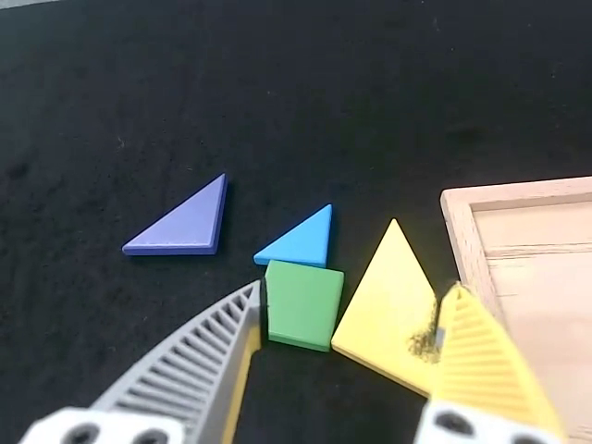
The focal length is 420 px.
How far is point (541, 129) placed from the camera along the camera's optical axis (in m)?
0.226

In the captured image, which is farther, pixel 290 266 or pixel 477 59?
pixel 477 59

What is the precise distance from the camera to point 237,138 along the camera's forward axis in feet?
0.800

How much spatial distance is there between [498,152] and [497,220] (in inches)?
1.85

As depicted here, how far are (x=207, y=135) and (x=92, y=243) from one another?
8.7cm

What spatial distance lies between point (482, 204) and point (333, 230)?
6.9 cm

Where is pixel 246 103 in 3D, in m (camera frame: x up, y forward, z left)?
(0.070, 0.258, 0.024)

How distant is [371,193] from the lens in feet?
0.704

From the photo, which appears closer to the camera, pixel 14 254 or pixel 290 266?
pixel 290 266

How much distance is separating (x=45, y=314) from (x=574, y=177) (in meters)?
0.264

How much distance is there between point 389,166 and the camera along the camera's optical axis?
8.76 inches

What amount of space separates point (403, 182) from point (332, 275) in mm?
68

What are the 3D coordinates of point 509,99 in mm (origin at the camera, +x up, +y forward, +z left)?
(67, 240, -126)

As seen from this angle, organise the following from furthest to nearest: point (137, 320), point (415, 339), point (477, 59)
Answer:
point (477, 59)
point (137, 320)
point (415, 339)

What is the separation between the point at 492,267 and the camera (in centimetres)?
18.2

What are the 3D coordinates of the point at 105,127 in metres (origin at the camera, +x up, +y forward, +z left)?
(0.055, 0.259, 0.111)

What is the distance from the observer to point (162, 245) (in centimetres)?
20.3

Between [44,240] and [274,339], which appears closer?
[274,339]

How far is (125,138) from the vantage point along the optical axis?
0.253 m

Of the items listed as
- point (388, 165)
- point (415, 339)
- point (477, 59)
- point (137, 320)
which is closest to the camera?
point (415, 339)

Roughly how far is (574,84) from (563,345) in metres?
0.159

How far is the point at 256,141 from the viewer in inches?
9.47

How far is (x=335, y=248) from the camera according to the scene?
0.201 meters
